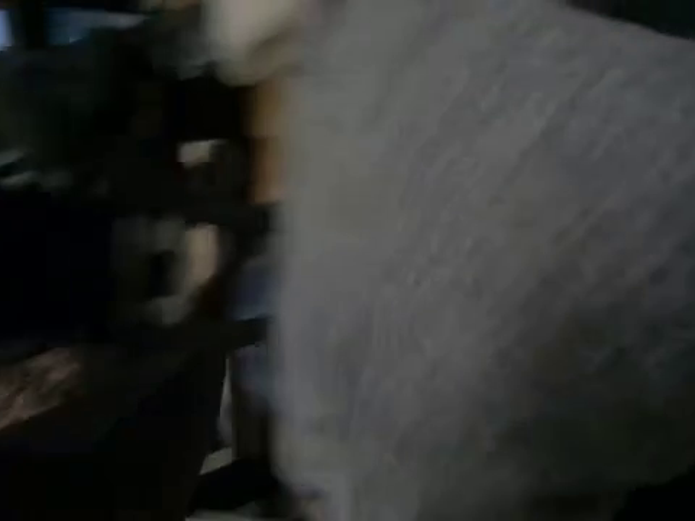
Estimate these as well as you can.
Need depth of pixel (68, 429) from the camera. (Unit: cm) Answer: 5.8 cm.
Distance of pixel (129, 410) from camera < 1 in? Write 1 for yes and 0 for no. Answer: 0
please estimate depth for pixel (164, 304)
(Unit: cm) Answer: Somewhere near 19.4 cm.
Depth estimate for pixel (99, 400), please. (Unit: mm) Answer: I'd estimate 67 mm.
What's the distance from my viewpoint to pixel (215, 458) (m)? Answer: 0.467 m, roughly.
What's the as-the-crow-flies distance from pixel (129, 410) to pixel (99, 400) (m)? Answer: approx 0.006 m
